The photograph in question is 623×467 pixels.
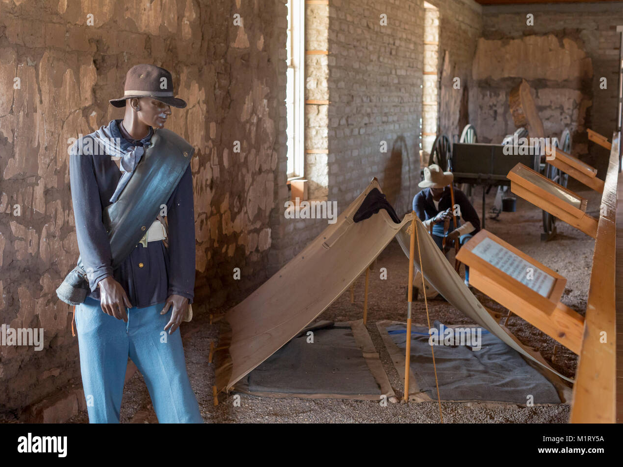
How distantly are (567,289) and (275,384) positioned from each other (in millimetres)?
2928

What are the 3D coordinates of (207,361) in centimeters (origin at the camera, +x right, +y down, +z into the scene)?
(-57, 70, 362)

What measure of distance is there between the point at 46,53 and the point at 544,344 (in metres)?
3.17

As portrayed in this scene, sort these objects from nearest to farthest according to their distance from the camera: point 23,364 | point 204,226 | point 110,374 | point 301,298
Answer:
point 110,374
point 23,364
point 301,298
point 204,226

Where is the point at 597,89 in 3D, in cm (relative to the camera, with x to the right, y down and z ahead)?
(524, -264, 1211)

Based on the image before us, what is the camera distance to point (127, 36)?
3.35 meters

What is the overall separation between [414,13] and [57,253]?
6596 millimetres

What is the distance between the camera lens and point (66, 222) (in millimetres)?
2954

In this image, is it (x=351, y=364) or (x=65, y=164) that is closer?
(x=65, y=164)

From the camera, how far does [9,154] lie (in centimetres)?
264

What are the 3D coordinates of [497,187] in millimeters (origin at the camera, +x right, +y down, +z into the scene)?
(2825, -702, 10050)

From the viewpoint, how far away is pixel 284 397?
3.21 m

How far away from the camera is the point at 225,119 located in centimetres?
433

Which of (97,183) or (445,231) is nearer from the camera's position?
(97,183)

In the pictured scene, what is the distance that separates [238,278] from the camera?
469cm

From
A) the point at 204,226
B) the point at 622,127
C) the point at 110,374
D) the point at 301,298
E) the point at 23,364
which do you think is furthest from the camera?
the point at 622,127

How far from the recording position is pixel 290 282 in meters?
3.74

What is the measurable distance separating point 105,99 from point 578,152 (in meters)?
11.0

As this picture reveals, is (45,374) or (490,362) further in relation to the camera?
(490,362)

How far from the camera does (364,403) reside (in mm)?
3141

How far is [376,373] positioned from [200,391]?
0.92m

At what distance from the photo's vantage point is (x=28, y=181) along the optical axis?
2739mm

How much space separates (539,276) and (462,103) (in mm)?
9652
